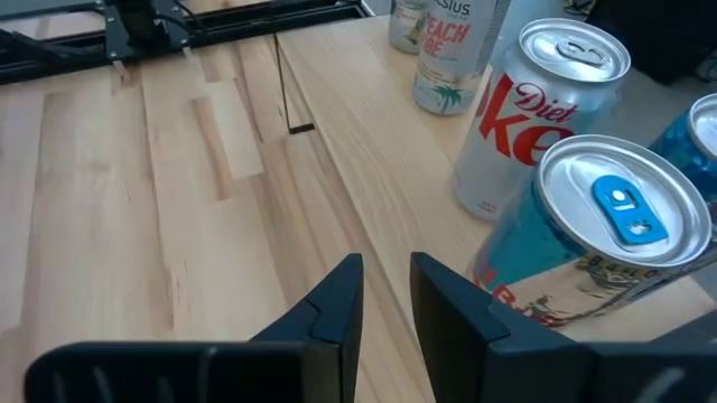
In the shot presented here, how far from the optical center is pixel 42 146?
0.490m

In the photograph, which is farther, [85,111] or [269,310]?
[85,111]

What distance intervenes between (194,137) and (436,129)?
350 mm

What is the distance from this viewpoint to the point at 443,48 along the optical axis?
0.277m

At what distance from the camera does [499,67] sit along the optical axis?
0.648 ft

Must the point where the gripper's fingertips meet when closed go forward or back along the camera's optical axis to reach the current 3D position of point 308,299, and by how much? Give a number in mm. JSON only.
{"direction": "back", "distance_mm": 34}

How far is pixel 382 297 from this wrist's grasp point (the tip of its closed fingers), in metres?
0.291

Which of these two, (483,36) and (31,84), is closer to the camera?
(483,36)

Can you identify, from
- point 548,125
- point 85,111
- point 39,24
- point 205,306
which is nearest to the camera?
point 548,125

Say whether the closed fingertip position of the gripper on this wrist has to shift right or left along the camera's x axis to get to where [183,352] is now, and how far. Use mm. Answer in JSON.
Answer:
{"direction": "left", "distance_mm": 28}

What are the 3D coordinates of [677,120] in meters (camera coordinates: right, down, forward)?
(0.131, -0.034, 0.147)

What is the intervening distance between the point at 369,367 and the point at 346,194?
176mm

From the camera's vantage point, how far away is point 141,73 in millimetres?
581

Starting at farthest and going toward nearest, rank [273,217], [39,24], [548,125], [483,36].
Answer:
[39,24], [273,217], [483,36], [548,125]

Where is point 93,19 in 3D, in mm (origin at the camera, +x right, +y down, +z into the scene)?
(-477, -336, 657)

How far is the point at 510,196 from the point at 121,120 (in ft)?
1.758

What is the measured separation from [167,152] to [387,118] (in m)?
0.325

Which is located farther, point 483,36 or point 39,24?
point 39,24

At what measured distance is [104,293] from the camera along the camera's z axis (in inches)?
14.92

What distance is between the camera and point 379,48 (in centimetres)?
38.8

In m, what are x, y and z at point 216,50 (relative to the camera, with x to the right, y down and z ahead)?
(-0.238, -0.262, 0.620)

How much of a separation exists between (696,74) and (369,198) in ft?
8.693

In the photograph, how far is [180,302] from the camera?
1.235 ft

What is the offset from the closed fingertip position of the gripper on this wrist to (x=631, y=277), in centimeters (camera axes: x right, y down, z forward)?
(8.3, 0.6, 1.3)

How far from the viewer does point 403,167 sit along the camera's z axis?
0.972 ft

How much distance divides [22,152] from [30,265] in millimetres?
185

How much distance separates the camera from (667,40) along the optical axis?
187.6cm
